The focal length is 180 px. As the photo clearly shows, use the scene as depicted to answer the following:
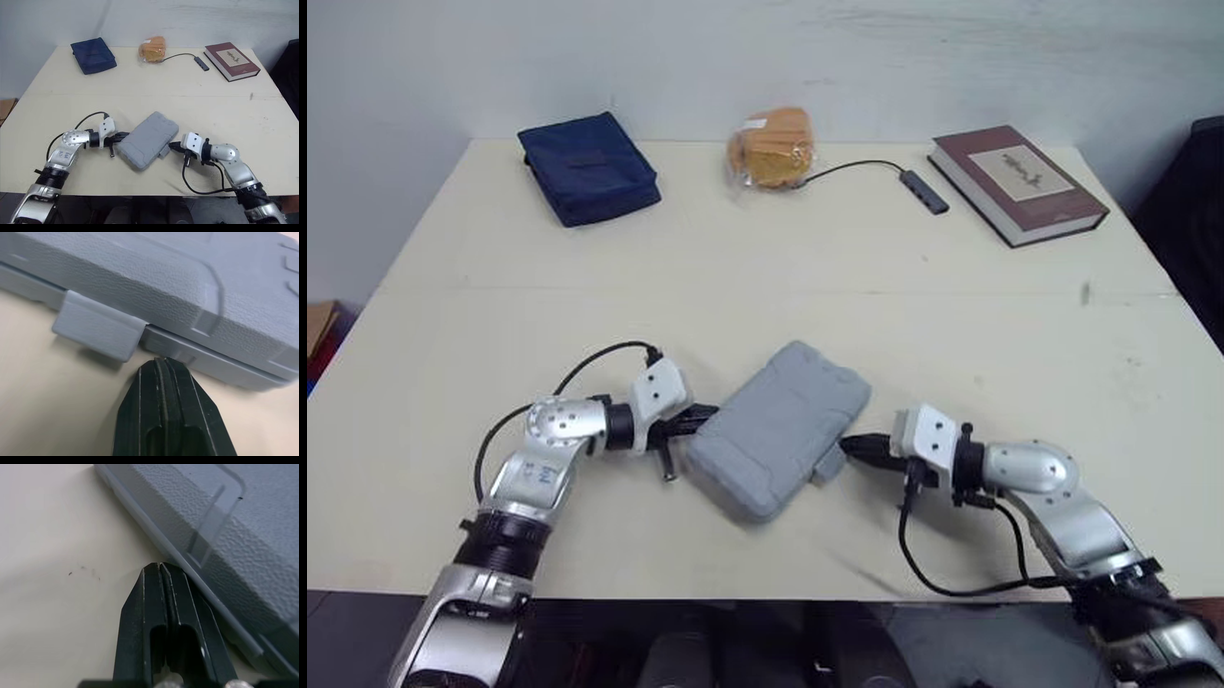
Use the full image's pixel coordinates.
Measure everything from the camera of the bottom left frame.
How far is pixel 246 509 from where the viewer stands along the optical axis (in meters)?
0.065

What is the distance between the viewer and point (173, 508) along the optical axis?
74mm

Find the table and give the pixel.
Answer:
(56, 557)

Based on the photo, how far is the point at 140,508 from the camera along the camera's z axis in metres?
0.092

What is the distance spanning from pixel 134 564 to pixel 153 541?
1.7cm

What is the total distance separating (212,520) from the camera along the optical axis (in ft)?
0.212

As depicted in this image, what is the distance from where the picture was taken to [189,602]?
0.060 m

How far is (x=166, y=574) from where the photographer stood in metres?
0.071

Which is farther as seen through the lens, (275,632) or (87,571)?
(87,571)

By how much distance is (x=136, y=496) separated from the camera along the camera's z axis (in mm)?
92

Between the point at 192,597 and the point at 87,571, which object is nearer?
the point at 192,597

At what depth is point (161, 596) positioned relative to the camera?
2.48 inches

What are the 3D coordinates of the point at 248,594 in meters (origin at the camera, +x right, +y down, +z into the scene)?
(0.031, 0.006, 0.057)

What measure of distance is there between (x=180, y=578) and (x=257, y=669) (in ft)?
0.150

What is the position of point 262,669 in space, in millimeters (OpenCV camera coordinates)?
(41, 34, 66)
